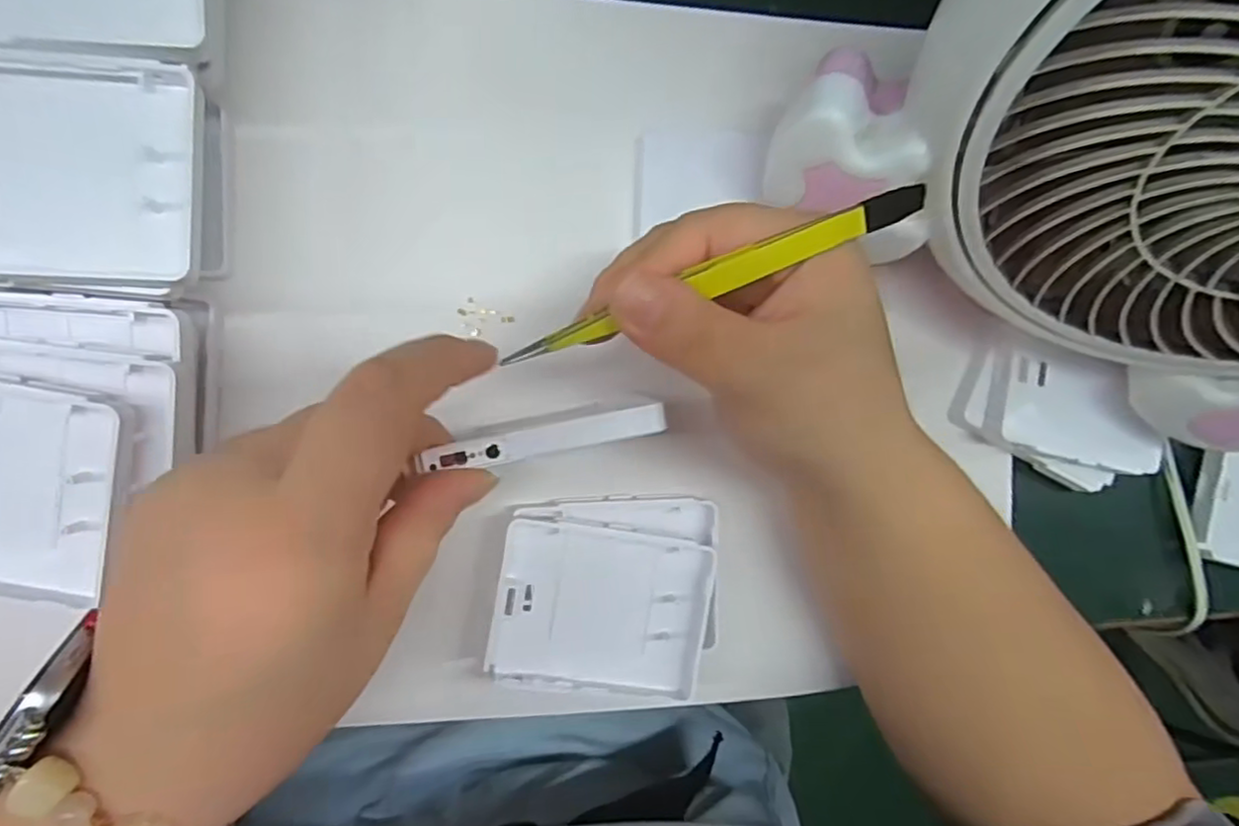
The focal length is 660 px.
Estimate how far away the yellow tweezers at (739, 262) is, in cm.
19.3
